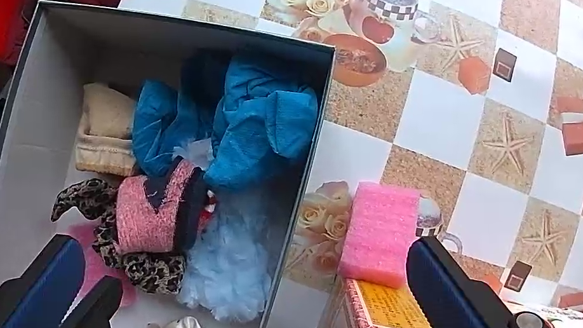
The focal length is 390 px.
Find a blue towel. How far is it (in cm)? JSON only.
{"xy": [259, 117], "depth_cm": 21.2}
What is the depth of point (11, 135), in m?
0.24
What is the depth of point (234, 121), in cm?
21.8
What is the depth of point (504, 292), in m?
0.25
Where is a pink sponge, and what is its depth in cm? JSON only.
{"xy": [383, 223], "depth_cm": 24.3}
